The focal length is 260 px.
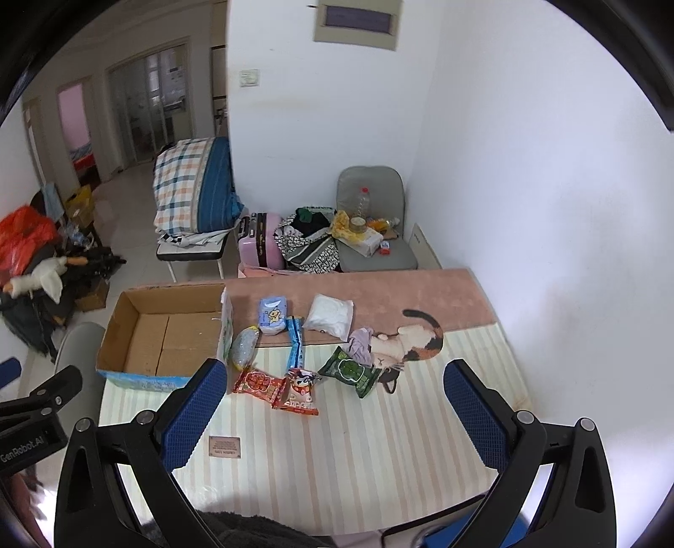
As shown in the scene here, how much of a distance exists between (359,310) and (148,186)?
304.9 cm

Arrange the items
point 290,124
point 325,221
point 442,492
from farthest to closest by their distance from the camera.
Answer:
point 325,221
point 290,124
point 442,492

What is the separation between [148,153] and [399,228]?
3.95m

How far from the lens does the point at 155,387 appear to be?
40.2 cm

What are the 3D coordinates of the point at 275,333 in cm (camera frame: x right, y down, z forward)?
(-13.4, 11.0, 55.6)

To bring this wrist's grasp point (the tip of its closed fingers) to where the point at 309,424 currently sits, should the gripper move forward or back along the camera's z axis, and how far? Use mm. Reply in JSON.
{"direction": "forward", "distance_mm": 307}

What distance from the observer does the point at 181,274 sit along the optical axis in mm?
1550

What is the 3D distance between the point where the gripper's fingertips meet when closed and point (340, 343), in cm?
44.3

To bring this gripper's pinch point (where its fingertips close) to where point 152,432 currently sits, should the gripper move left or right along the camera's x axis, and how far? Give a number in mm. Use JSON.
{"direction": "left", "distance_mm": 57}

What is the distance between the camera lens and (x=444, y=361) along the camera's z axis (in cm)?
54.8

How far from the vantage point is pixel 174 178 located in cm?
103.9

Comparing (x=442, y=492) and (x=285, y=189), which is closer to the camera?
(x=442, y=492)

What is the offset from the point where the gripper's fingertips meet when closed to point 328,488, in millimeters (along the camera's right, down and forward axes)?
(-14, 321, 221)

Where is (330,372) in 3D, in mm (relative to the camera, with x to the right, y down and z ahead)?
(-12, 173, 492)

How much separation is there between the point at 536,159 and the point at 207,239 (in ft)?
4.36

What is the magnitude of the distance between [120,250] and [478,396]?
246.5 centimetres

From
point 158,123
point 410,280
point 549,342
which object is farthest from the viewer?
point 158,123

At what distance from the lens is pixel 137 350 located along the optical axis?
482mm

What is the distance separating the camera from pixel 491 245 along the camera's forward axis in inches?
26.32

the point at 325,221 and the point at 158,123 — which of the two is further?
the point at 158,123

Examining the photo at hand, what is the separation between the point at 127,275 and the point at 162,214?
0.84m

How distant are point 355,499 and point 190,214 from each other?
127.3 centimetres

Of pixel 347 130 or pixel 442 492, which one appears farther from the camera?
pixel 347 130

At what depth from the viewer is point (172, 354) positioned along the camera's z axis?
1.614ft

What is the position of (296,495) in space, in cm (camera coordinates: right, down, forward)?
(-6.9, 36.8, 33.8)

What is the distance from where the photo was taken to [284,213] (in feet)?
4.36

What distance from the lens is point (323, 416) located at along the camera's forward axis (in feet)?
1.47
